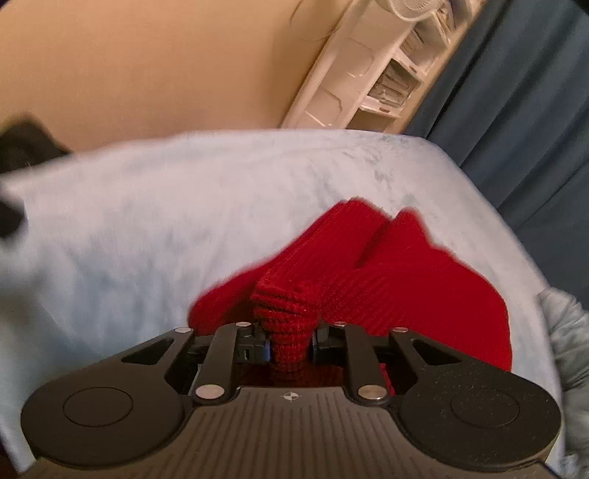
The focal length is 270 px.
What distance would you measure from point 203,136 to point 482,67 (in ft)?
4.128

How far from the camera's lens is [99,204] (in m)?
0.190

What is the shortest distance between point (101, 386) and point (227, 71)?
0.884 metres

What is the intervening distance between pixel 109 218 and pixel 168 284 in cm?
8.0

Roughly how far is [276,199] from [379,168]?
308 mm

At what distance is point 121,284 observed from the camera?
0.532 ft

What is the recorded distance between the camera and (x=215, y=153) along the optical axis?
0.311 m

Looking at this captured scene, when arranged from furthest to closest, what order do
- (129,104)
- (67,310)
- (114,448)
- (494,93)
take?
1. (494,93)
2. (129,104)
3. (67,310)
4. (114,448)

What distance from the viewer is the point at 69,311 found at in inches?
5.11

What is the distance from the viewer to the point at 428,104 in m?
1.083

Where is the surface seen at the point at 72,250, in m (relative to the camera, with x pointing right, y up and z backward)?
(-0.163, 0.000, -0.154)

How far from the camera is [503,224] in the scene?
955 mm

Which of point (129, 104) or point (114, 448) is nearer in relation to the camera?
point (114, 448)

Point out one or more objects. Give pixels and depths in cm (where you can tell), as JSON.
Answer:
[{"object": "white shelf", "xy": [368, 74], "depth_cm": 79.0}, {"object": "red knitted garment", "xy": [368, 265]}]

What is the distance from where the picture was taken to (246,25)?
594 mm

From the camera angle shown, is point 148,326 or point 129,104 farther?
point 129,104

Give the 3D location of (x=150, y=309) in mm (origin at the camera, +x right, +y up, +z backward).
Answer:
(-96, -39, -162)

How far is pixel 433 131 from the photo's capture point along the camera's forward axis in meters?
1.122
